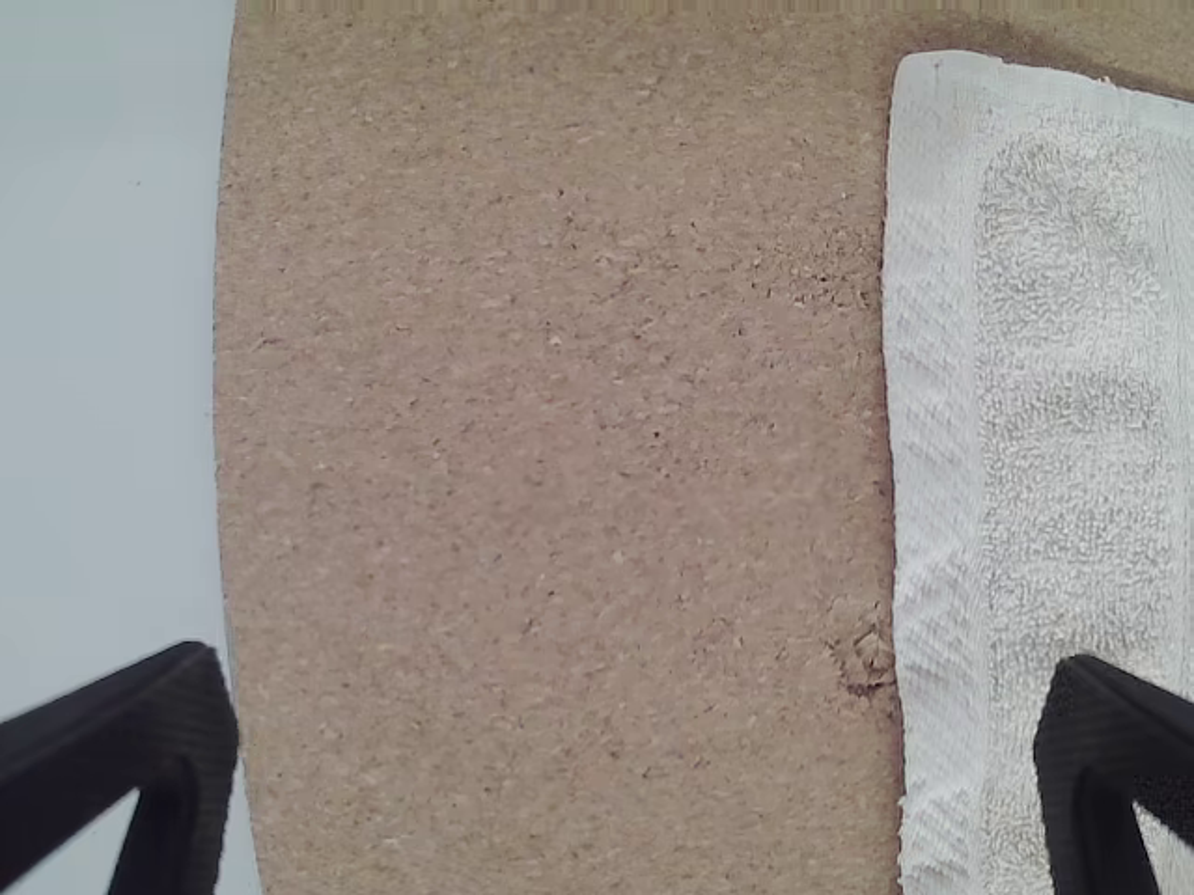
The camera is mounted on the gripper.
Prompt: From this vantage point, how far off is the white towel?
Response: 18.5 centimeters from the camera.

